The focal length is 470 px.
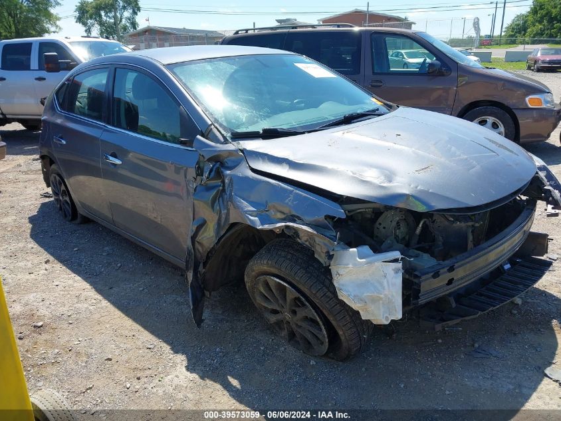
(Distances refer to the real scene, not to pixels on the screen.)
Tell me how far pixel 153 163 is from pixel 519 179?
244cm

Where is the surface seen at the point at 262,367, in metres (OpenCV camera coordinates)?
(-0.11, 0.97, 2.89)

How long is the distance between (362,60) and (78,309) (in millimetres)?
5455

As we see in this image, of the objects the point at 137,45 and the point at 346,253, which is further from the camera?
the point at 137,45

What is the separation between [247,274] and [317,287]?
1.95 feet

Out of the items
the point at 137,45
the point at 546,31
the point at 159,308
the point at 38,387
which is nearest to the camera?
the point at 38,387

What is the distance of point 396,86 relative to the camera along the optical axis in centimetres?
706

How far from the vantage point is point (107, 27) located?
67.5 meters

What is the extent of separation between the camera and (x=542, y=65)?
23338 mm

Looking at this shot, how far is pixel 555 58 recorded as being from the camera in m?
23.0

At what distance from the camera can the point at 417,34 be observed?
7.12m

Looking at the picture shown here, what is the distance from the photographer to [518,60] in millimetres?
32762

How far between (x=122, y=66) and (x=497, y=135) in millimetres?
3012

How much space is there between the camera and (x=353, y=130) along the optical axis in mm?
3205

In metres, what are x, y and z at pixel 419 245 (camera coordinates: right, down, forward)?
(0.81, 0.20, 2.72)

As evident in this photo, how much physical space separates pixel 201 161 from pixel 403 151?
1.24 m

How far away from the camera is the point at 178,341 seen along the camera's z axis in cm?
319

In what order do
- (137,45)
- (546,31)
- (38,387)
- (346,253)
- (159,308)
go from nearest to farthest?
(346,253)
(38,387)
(159,308)
(137,45)
(546,31)

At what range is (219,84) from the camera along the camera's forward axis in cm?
340

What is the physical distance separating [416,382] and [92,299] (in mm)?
2544

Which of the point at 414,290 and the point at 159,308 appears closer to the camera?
the point at 414,290

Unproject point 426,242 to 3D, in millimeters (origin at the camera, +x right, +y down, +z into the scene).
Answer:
(887, 194, 2850)

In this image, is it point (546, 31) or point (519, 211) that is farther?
point (546, 31)
